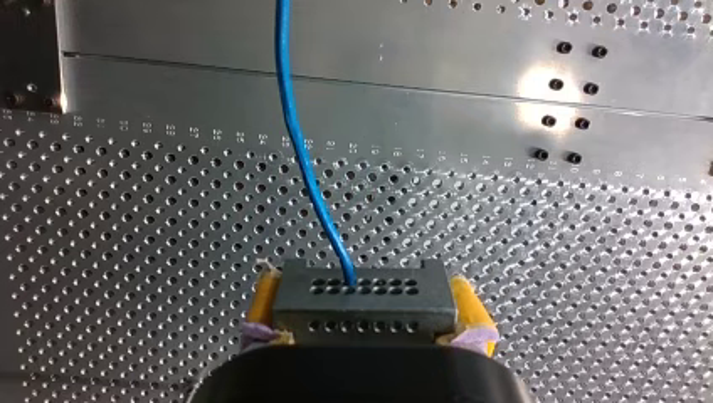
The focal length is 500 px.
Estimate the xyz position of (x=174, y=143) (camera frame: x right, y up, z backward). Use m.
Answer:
(-0.162, 0.063, -0.446)

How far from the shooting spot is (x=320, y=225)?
472 mm

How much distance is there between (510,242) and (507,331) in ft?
0.313

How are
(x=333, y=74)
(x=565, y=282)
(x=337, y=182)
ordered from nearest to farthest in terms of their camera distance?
(x=333, y=74) < (x=337, y=182) < (x=565, y=282)

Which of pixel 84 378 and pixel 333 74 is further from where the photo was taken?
pixel 84 378

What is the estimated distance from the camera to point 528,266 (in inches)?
19.09

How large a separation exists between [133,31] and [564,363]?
19.97 inches

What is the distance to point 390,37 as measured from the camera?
0.420 metres

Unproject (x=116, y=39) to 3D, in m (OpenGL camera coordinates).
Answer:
(-0.199, 0.145, -0.419)

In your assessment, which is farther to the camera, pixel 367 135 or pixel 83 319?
pixel 83 319

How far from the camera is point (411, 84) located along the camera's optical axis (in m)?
0.432

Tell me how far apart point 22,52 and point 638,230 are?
0.561 meters

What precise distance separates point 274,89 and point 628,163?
319 mm

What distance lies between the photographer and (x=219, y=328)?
0.503 metres

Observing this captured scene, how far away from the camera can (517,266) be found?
1.591 feet

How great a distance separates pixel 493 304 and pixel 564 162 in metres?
0.151

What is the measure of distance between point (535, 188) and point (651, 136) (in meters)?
0.107

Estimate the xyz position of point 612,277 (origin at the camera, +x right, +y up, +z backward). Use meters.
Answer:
(0.245, -0.060, -0.491)

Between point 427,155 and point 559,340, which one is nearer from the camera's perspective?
point 427,155

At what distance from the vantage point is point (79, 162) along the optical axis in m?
0.451

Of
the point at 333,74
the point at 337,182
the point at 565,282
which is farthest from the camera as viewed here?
the point at 565,282

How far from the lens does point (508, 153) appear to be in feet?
1.480

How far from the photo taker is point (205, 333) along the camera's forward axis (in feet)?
1.657
